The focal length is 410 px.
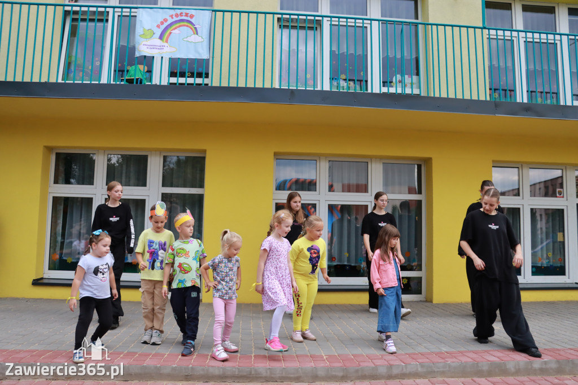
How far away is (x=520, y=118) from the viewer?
6660 mm

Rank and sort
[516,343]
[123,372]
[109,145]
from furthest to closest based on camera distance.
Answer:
[109,145] → [516,343] → [123,372]

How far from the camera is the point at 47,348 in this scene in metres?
4.16

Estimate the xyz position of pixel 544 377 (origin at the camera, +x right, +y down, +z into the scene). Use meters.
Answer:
(2.46, 1.78, 3.96)

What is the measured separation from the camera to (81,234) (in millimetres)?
7453

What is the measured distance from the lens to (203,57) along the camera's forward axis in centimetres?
662

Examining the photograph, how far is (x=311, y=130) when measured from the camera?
24.0 ft

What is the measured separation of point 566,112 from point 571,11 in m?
3.78

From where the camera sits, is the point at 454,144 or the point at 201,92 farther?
the point at 454,144

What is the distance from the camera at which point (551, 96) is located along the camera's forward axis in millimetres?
8227

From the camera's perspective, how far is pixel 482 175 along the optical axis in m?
7.63

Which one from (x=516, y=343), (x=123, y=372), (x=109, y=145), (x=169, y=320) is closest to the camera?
(x=123, y=372)

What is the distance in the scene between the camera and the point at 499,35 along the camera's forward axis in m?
8.30

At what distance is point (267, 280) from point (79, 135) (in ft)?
16.0

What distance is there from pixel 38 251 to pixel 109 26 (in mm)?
4321

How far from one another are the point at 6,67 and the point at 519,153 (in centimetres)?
940

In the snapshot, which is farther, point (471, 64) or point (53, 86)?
point (471, 64)

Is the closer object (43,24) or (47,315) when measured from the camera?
(47,315)

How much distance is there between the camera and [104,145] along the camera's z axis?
716cm

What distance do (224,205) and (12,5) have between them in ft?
16.0

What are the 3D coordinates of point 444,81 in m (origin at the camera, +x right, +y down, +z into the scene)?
(2.96, -2.12, 7.82)

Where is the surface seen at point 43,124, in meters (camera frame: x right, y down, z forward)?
(-4.27, -1.18, 7.16)

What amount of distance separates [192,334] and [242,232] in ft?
9.92
